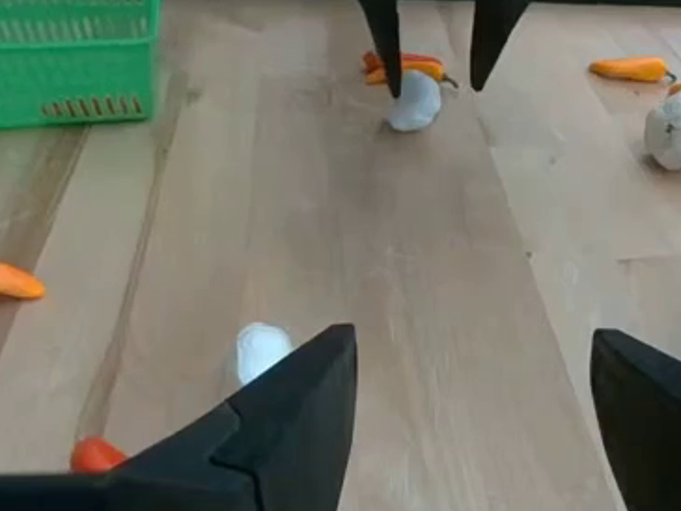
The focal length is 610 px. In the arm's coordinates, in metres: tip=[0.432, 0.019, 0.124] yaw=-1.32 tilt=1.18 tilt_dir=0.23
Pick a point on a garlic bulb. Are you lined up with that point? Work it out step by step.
Garlic bulb: pixel (420, 101)
Where the gripper would land if it went straight down: below the image
Error right in the image ≈ -0.007 m
Error up in the image ≈ 0.254 m
Image right, in the arm's axes = (cos(yaw), sin(yaw)) = (cos(-1.32), sin(-1.32)) = (0.248, -0.969)
Image up, in the arm's axes = (-sin(yaw), cos(yaw)) = (0.969, 0.248)
Move = error right × image right + error up × image up = -0.007 × (0.248, -0.969) + 0.254 × (0.969, 0.248) = (0.244, 0.070) m
Goal = tip + move = (0.432, 0.019) + (0.244, 0.070) = (0.676, 0.089) m
Distance to move = √(0.244² + 0.070²) = 0.254 m
Lined up (within 0.02 m)? 0.254 ≥ 0.02, so no
